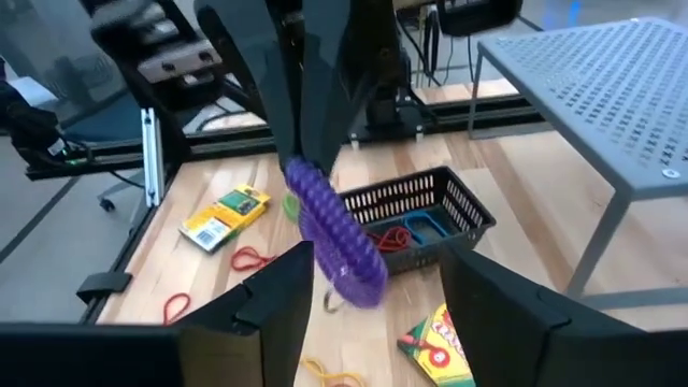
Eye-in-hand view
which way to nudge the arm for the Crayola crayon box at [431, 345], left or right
right
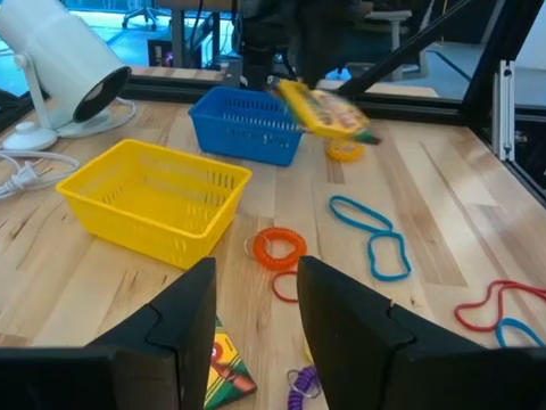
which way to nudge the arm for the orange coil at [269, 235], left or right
right
